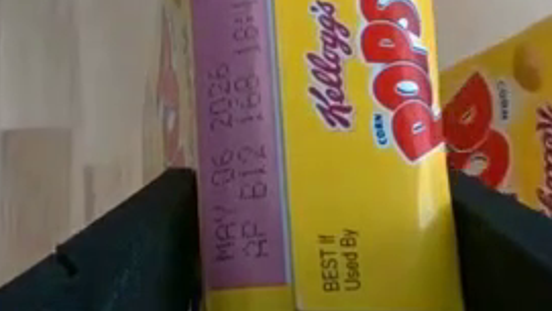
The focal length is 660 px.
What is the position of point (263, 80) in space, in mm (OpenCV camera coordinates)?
(-2, -10, 89)

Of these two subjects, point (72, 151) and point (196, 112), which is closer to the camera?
point (196, 112)

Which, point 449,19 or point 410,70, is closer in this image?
point 410,70

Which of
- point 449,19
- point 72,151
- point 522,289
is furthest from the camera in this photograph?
point 72,151

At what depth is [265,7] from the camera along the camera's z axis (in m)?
0.09

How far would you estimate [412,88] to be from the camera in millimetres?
93

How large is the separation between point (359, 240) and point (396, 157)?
12mm

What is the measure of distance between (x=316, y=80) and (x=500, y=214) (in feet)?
0.10

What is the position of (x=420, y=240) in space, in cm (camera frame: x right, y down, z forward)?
(1.9, 1.1, 8.9)

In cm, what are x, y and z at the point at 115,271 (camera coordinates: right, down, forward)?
(-1.7, 1.2, 7.1)

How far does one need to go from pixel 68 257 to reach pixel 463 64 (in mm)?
135

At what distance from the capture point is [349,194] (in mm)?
88

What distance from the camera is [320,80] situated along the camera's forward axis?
0.295 feet

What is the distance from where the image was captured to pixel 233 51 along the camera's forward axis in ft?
0.29

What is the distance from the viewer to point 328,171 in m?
0.09

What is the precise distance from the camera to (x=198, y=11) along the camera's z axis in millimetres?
93

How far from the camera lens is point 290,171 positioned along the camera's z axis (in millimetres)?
87

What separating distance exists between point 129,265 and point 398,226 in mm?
36

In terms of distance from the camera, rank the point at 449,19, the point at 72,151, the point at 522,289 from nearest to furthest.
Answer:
the point at 522,289, the point at 449,19, the point at 72,151

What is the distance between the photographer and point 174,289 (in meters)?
0.09

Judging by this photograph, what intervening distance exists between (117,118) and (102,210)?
0.169 feet

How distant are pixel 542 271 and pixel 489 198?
0.85 inches

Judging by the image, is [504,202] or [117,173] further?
[117,173]
